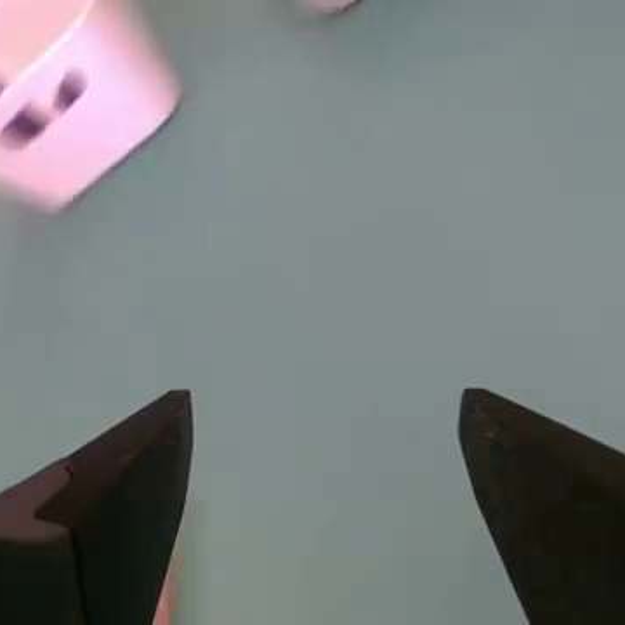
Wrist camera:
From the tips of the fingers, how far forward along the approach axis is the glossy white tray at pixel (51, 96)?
About 220 millimetres, forward only.
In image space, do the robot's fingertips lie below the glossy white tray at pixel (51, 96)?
Yes.
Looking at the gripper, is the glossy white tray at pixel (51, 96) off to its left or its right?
Left, as far as I can tell.
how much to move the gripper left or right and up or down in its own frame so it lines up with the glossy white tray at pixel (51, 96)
Go 126 millimetres left and 60 millimetres up.
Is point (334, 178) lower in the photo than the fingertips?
No.
